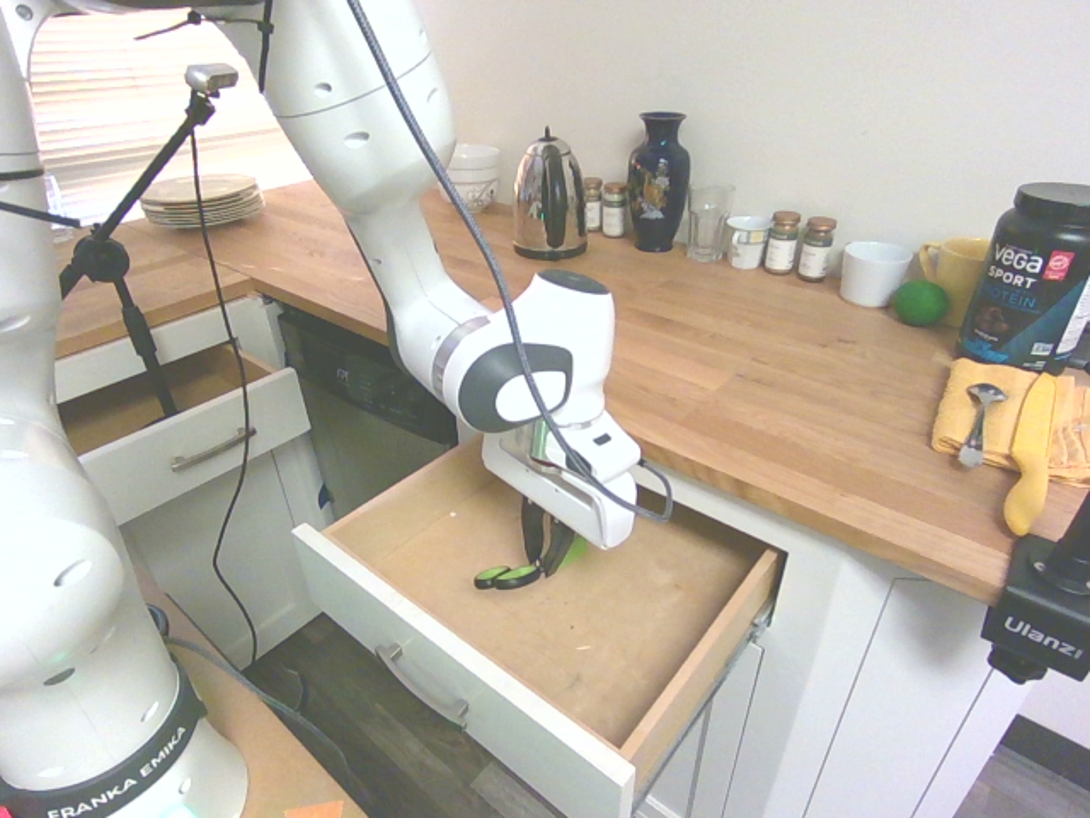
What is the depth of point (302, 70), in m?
0.363
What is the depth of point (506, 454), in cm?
72.5
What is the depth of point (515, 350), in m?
0.539
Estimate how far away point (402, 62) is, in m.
0.380
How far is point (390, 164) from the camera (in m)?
0.403
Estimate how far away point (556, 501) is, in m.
0.685
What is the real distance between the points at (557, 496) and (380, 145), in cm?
39.7
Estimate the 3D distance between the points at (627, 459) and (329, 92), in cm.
39.8
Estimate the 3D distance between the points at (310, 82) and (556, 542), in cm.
50.3
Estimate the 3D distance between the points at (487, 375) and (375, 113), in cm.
21.5
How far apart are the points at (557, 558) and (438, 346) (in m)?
0.299
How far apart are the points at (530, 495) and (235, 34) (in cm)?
49.0
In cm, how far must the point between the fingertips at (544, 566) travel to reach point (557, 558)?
3.6
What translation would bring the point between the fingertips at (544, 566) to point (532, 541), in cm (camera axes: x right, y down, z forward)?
-1.4, -3.3, -1.6
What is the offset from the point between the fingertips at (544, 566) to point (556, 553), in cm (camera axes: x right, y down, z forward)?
1.3, -2.5, -4.0
